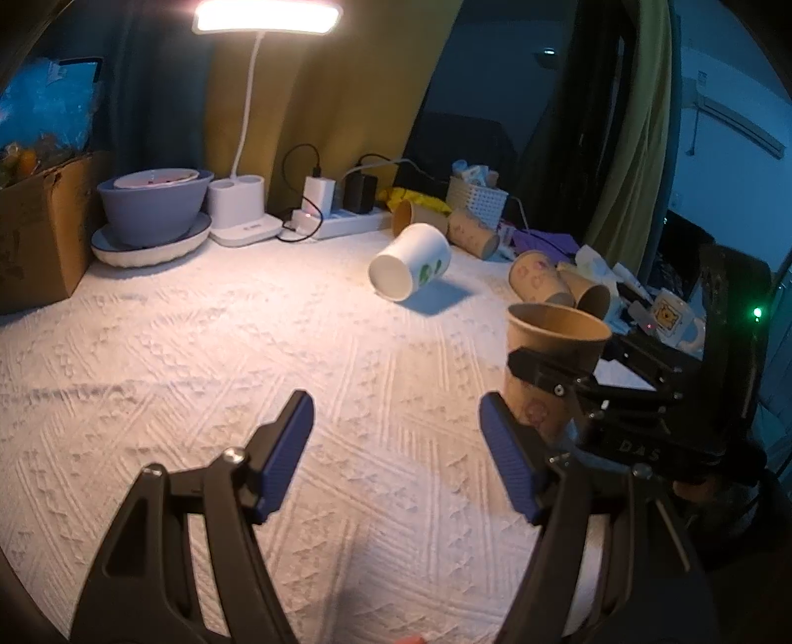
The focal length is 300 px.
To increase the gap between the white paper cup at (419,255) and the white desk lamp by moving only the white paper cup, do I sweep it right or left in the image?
Right

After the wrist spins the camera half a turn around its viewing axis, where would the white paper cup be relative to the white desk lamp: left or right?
Left

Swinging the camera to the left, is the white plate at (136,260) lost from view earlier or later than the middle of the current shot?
Later

